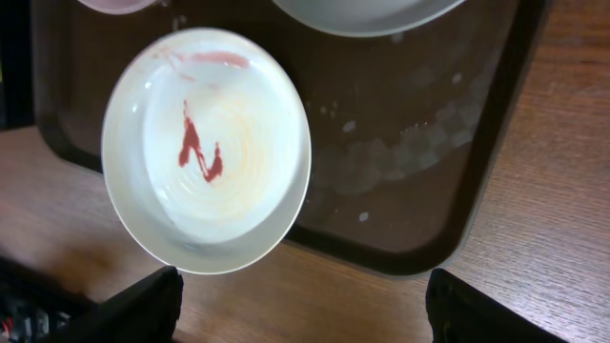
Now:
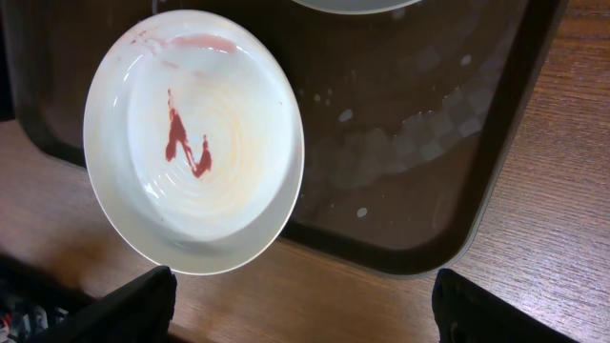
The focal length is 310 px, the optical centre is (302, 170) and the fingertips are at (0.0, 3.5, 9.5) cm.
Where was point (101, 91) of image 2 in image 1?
[121, 101]
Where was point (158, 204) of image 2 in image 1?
[169, 207]
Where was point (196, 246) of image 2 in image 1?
[205, 247]
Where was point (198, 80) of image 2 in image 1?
[213, 92]
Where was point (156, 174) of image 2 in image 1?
[169, 179]
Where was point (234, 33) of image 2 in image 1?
[248, 50]
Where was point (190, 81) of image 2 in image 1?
[205, 93]
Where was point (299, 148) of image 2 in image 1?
[306, 156]
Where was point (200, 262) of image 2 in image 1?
[207, 262]
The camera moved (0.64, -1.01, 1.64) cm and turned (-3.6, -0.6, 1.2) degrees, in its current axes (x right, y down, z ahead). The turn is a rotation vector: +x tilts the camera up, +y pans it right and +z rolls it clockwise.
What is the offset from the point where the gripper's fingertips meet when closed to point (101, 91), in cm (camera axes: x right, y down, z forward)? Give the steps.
In image 1: (121, 101)
Lens distortion: small
With the camera's turn undone = (121, 101) rotated by (3.6, 0.6, -1.2) degrees = (121, 85)
Shift in x = 121 - 101 = 20 px
Pixels from centre = 121 - 302 = -181 px
Depth = (focal length · move right - pixels from centre · move ahead) / shift = (310 · 0.64 - (-181) · 1.64) / 20 = (198.4 - (-296.84)) / 20 = 495.24 / 20 = 24.8 cm
Right of the camera = (x - centre x) · depth / focal length = (101 - 302) · 24.8 / 310 = -16.1 cm
Down from the camera = (y - centre y) · depth / focal length = (91 - 170) · 24.8 / 310 = -6.3 cm
Offset = (right, down, depth) - fingertips = (-16.1, -6.3, 24.8) - (0.0, 3.5, 9.5) = (-16.1, -9.8, 15.3) cm
If I closed now, would that point be between the fingertips? no
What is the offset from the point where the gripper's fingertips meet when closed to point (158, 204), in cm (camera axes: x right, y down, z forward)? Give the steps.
In image 1: (169, 207)
Lens distortion: small
With the camera's turn undone = (169, 207) rotated by (3.6, 0.6, -1.2) degrees = (174, 190)
Shift in x = 174 - 158 = 16 px
Pixels from centre = 174 - 302 = -128 px
Depth = (focal length · move right - pixels from centre · move ahead) / shift = (310 · 0.64 - (-128) · 1.64) / 16 = (198.4 - (-209.92)) / 16 = 408.32 / 16 = 25.5 cm
Right of the camera = (x - centre x) · depth / focal length = (158 - 302) · 25.5 / 310 = -11.8 cm
Down from the camera = (y - centre y) · depth / focal length = (204 - 170) · 25.5 / 310 = 2.8 cm
Offset = (right, down, depth) - fingertips = (-11.8, 2.8, 25.5) - (0.0, 3.5, 9.5) = (-11.8, -0.7, 16.0) cm
If I closed now, would that point be between the fingertips? no
